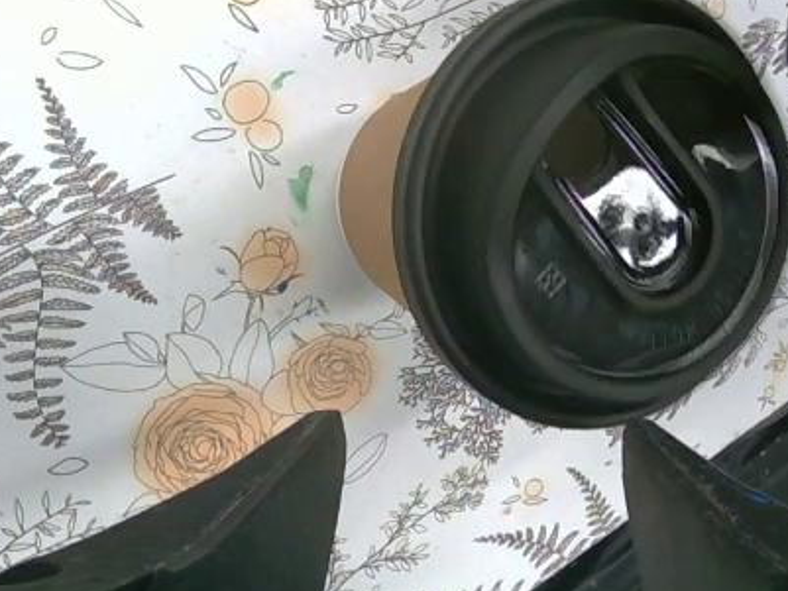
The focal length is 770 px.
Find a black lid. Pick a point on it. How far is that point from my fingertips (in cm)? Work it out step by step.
Where the fingertips would meet: pixel (480, 434), depth ≈ 14.9 cm
Black lid: pixel (592, 191), depth ≈ 14.2 cm
Forward = object depth - fingertip depth = 14.2 - 14.9 = -0.7 cm
Right of the fingertips ≈ 2.1 cm
Down from the fingertips ≈ -4.6 cm
Total distance = √(forward² + right² + down²) = √((-0.7)² + 2.1² + (-4.6)²) = 5.1 cm
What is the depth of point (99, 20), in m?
0.190
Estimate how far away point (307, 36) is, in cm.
21.4
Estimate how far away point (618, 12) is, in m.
0.148
